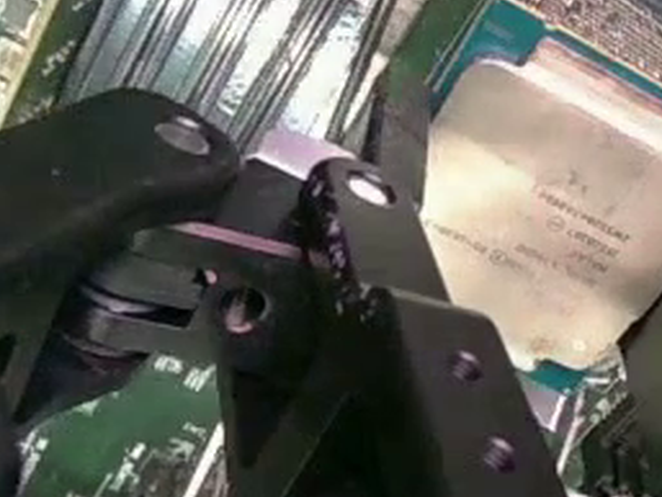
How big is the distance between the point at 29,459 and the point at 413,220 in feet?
0.49

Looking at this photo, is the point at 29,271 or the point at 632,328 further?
the point at 632,328

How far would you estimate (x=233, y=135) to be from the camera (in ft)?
0.60

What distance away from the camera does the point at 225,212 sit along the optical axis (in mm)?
110

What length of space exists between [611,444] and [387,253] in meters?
0.12

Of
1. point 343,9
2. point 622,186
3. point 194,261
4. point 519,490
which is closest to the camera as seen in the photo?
point 519,490

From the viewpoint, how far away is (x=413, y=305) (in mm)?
91

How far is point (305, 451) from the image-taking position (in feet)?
0.31

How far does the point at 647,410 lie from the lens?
138 millimetres

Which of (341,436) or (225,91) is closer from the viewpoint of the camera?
(341,436)

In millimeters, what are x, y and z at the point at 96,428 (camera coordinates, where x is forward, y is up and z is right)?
(224, -38, -49)

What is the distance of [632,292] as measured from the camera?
0.15 meters

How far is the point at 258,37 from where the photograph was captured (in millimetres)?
172

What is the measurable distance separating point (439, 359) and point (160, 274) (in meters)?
0.03

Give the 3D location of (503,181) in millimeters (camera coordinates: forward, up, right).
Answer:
(140, 9, 24)

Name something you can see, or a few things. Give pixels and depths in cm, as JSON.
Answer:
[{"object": "socket", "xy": [650, 16], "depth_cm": 16.0}, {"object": "cpu", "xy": [567, 202], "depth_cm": 14.0}]

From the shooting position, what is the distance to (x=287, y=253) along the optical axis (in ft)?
0.35
